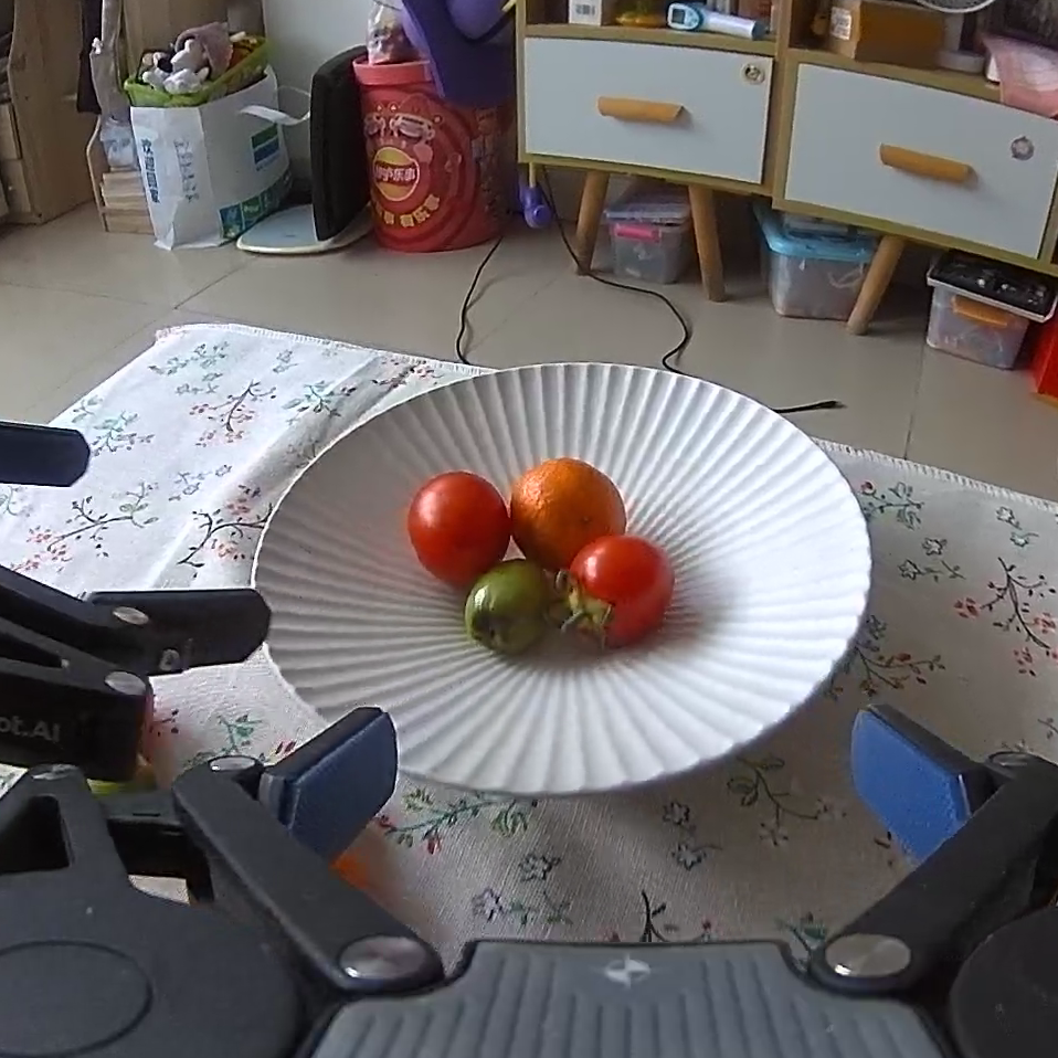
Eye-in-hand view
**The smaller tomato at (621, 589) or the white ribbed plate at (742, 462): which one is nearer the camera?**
The smaller tomato.

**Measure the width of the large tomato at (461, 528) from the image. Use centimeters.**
3.7 cm.

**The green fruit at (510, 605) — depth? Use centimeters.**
26.9 cm.

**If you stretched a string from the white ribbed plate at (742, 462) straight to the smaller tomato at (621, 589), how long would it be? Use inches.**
3.3 in.

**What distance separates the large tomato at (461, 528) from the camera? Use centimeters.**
27.9 cm.

